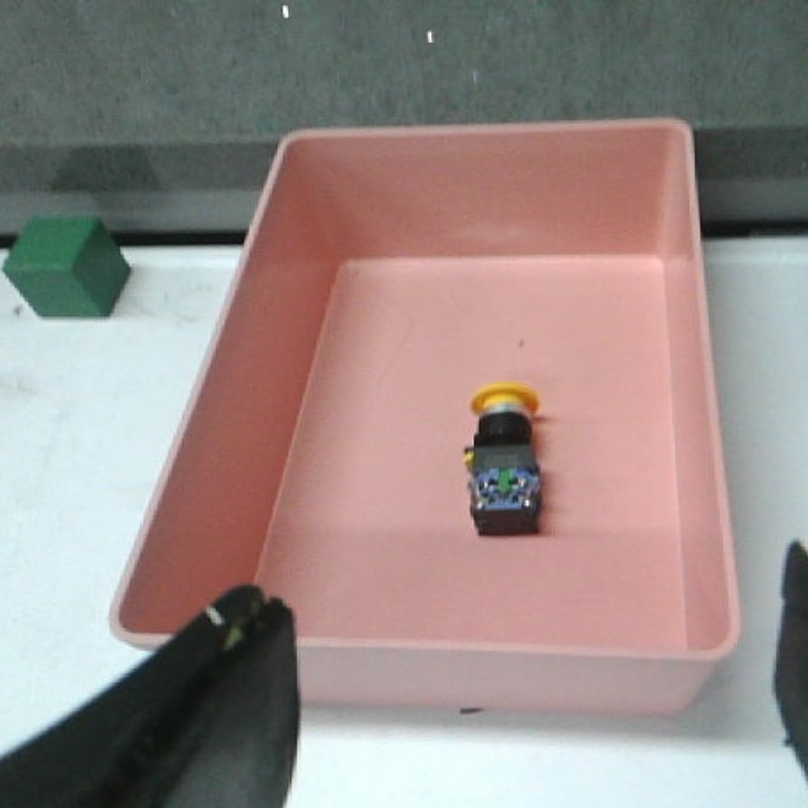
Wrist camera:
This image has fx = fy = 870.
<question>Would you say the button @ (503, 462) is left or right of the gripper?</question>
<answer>The button @ (503, 462)? left.</answer>
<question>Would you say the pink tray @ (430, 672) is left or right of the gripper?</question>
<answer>The pink tray @ (430, 672)? left.</answer>
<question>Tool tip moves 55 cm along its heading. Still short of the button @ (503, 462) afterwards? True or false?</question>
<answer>false</answer>
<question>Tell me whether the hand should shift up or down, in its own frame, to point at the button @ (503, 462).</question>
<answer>For pointing at the button @ (503, 462), the required vertical shift in gripper coordinates is down.</answer>
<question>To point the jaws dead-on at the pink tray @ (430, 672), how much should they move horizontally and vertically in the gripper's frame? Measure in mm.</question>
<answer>Move 37 mm to the left and 152 mm down.</answer>
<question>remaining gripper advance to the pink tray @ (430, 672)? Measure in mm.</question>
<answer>About 191 mm.</answer>
